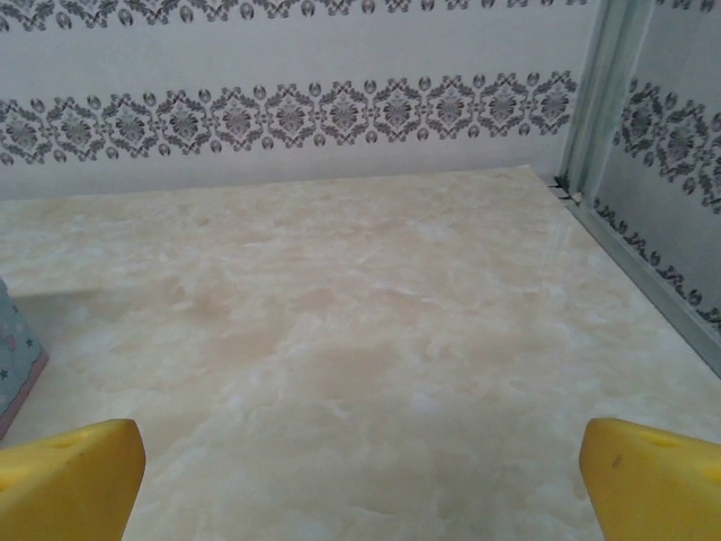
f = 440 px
Tell me the distance from the viewpoint to point (x=338, y=124). Give it in m. Round it. Answer: 0.50 meters
What is the distance between the camera and point (x=190, y=53), in m? Round it. Answer: 0.45 meters
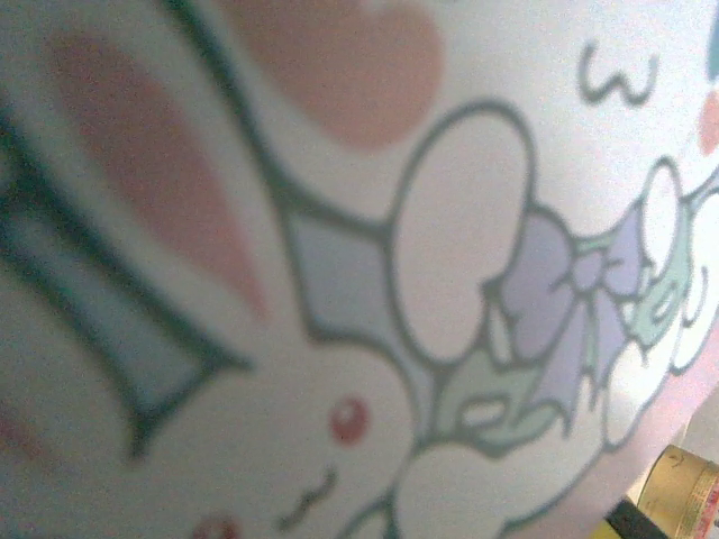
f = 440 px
Tell me the distance from the viewpoint to point (x=640, y=508). Give it in m. Round it. Answer: 0.38 meters
What is the distance between the camera and point (x=657, y=483), in m? Round it. Answer: 0.38 meters
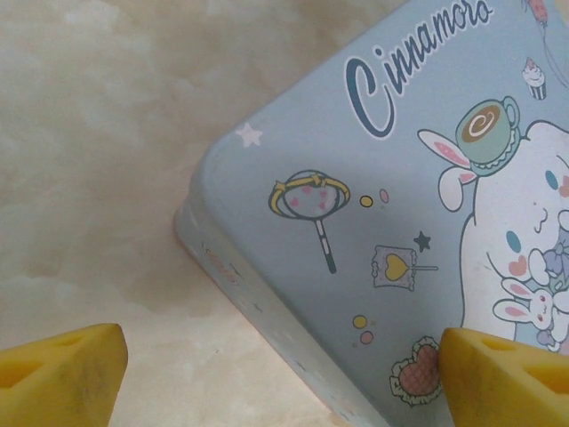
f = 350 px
Tell me the distance from the viewpoint to point (x=228, y=138). Give it in m. Round it. Answer: 0.08 meters
What is the distance between the camera and point (x=46, y=224), in m? Round it. Answer: 0.13 meters
